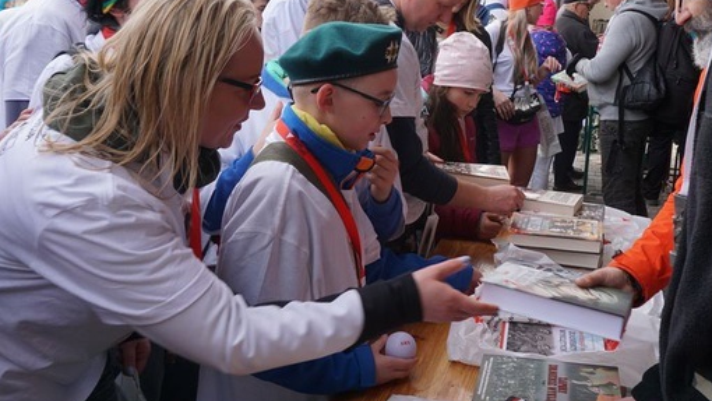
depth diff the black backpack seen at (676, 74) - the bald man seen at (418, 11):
1.30 m
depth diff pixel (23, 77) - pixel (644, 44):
-1.15 m
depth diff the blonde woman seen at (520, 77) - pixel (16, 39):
1.59 m
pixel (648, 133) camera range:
3.95 m
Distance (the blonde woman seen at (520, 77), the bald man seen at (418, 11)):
1.83 m
